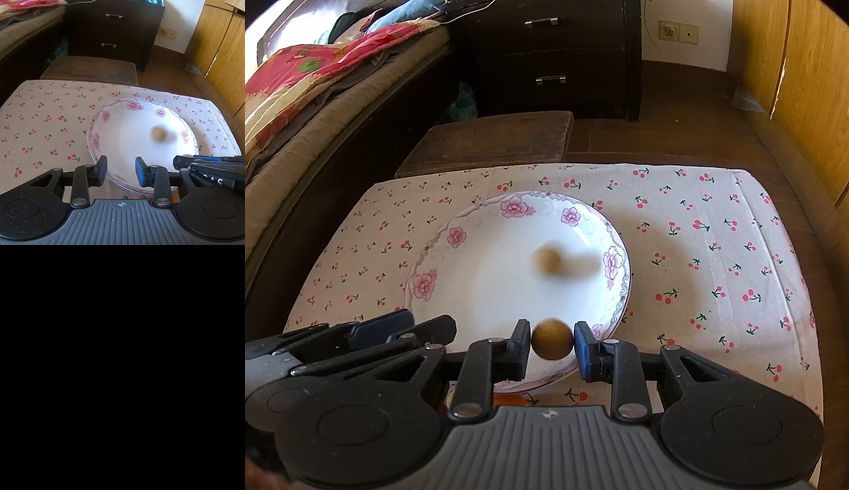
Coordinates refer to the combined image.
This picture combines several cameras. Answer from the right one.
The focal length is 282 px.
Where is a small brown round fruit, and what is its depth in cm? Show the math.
Location: (547, 260)
Edge pixels: (535, 262), (563, 259)
Apparent span = √((563 − 535)² + (262 − 259)²) = 28 px
Actual span ≈ 2.6 cm
Distance from the camera = focal length × actual span ÷ apparent span = 282 × 2.6 ÷ 28 = 26.2 cm
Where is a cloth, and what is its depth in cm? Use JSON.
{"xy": [717, 240], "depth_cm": 23.8}
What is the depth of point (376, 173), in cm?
46.8
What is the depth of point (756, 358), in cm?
16.9
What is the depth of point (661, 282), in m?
0.23
